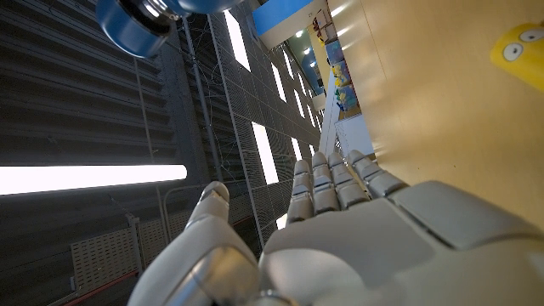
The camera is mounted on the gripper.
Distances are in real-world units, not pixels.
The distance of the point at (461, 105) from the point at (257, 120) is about 12.9 ft.
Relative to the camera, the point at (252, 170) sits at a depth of 11.0 ft.
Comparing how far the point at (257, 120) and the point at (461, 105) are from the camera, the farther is the point at (257, 120).
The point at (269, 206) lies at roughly 11.8 ft from the camera.
